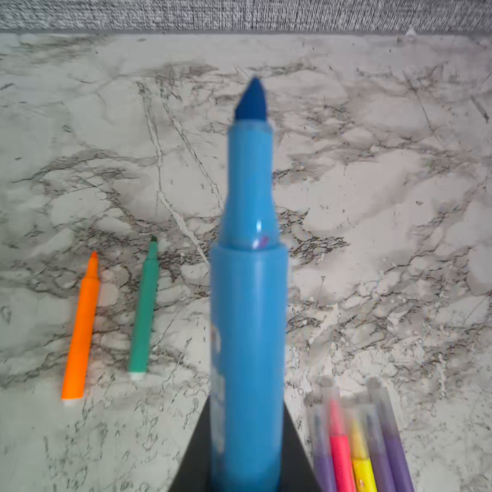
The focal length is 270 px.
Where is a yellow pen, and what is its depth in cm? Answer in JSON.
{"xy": [361, 460], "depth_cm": 22.7}
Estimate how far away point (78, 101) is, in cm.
32.7
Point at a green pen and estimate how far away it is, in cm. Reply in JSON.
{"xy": [148, 285], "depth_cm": 25.3}
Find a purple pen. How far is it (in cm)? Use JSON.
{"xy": [377, 392], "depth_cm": 25.0}
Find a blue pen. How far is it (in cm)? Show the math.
Pixel: (235, 438)
Endpoints: (210, 285), (286, 285)
Apparent span = 286 − 210 = 76 px
Actual span ≈ 1.5 cm
Depth = focal length × actual span ÷ apparent span = 270 × 1.5 ÷ 76 = 5.3 cm
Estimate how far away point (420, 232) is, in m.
0.319
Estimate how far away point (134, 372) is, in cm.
22.9
